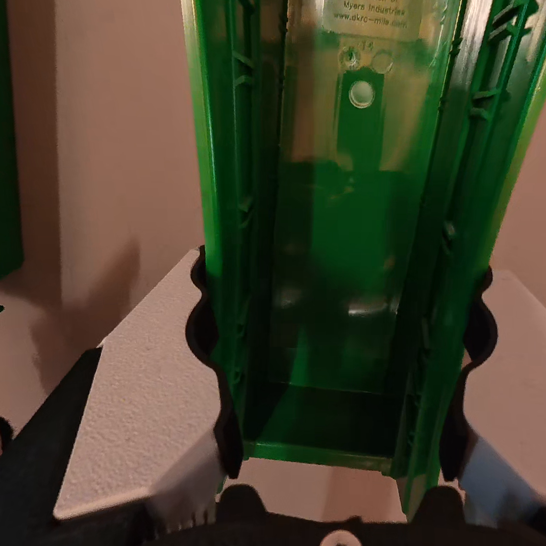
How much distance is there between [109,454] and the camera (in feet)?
0.230

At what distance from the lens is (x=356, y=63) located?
16.0cm

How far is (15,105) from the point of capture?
26.4cm

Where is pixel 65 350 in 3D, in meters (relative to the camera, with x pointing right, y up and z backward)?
(-0.156, -0.062, -0.340)

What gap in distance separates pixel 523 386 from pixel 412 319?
0.106 m

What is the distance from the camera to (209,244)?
0.127 m

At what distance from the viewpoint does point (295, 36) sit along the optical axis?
0.529ft

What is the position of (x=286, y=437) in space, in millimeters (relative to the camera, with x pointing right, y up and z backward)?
(9, -85, -202)

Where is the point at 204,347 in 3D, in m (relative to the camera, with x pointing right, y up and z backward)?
(-0.017, -0.020, -0.109)

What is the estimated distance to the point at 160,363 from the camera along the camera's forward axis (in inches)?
3.44

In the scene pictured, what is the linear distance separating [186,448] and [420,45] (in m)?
0.165

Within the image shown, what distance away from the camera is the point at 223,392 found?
0.258 ft

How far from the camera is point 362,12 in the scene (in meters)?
0.154

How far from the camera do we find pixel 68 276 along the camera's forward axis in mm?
309

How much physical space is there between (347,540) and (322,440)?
16.1 cm
